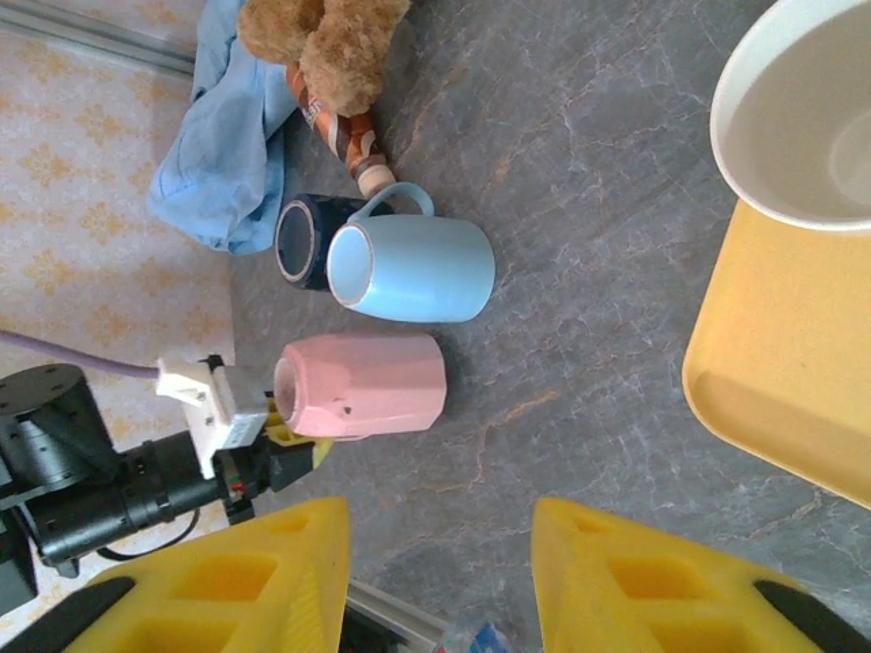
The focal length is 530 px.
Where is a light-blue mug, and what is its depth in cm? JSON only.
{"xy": [415, 267], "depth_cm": 36.2}
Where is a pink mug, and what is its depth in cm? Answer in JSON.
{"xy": [361, 388], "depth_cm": 37.3}
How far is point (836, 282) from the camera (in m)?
0.24
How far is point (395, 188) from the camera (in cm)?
42.9
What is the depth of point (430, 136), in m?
0.46
